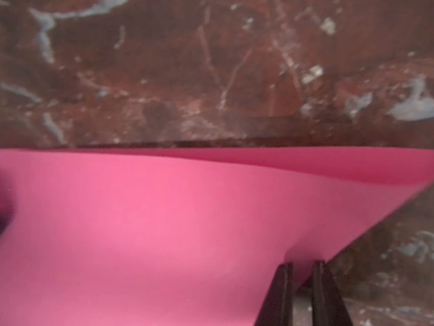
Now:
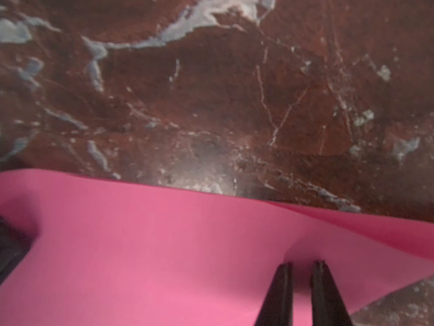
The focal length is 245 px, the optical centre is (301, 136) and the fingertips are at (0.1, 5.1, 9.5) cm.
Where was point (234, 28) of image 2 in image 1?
out of view
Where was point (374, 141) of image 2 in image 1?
[325, 98]
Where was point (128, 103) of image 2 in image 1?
[78, 73]
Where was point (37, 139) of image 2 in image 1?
out of view
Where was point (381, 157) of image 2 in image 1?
[334, 115]
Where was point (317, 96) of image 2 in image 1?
[262, 54]
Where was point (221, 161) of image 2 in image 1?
[173, 127]
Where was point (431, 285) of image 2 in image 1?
[399, 251]
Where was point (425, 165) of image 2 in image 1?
[380, 122]
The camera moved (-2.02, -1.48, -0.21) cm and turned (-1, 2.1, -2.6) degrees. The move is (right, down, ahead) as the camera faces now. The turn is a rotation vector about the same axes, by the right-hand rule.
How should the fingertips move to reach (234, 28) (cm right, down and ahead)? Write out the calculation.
Match in image 1: out of view, so can't triangulate
Depth ≈ 7.8 cm
Right of the camera ≈ -2.1 cm
Down from the camera ≈ -3.2 cm
Offset = (right, down, depth) − fingertips = (-2.1, -3.2, 7.8) − (0.1, 5.1, 9.5) = (-2.2, -8.3, -1.7) cm
If I closed now, would that point be between the fingertips? no
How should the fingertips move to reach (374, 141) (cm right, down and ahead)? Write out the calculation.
Match in image 1: (325, 98)
Lens distortion: small
With the camera's turn undone = (325, 98) rotated by (1, -2.1, 2.6) degrees = (318, 95)
Shift in x = 318 − 374 = -56 px
Pixels from centre = 318 − 301 = 17 px
Depth = (focal length × move right − pixels from centre × move ahead) ÷ shift = (245 × (-2.02) − 17 × (-0.21)) ÷ (-56) = (-494.9 − (-3.57)) ÷ (-56) = -491.33 ÷ (-56) = 8.8 cm
Right of the camera = (x − centre x) × depth ÷ focal length = (374 − 301) × 8.8 ÷ 245 = 2.6 cm
Down from the camera = (y − centre y) × depth ÷ focal length = (141 − 136) × 8.8 ÷ 245 = 0.2 cm
Offset = (right, down, depth) − fingertips = (2.6, 0.2, 8.8) − (0.1, 5.1, 9.5) = (2.5, -4.9, -0.7) cm
If I closed now, would that point be between the fingertips? no
